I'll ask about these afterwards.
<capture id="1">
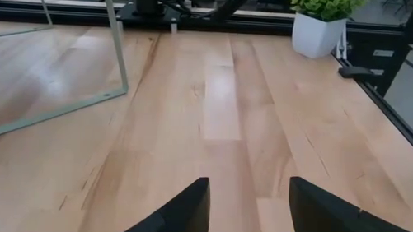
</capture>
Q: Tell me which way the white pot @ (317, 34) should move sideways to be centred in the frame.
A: left
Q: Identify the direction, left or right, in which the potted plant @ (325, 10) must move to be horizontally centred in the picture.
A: left
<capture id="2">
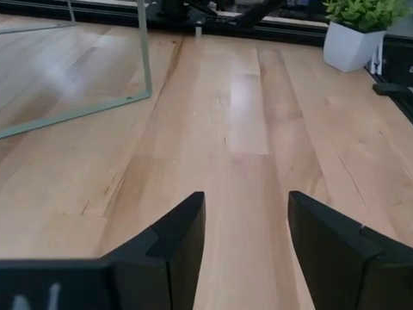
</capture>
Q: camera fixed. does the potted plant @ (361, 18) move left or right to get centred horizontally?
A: left
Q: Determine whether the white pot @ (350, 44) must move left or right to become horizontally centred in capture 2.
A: left
